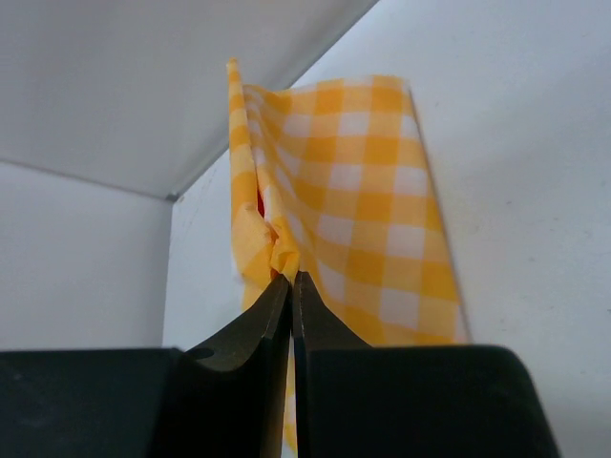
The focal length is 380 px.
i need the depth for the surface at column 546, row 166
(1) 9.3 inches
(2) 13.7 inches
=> 1
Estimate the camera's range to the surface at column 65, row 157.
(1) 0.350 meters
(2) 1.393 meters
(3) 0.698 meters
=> 3
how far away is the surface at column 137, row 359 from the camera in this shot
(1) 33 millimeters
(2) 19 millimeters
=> 1
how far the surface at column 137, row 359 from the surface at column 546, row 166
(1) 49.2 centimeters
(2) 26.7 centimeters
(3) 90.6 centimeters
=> 2
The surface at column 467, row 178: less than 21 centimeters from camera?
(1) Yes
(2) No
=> 2
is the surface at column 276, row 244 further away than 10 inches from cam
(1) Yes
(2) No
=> 2
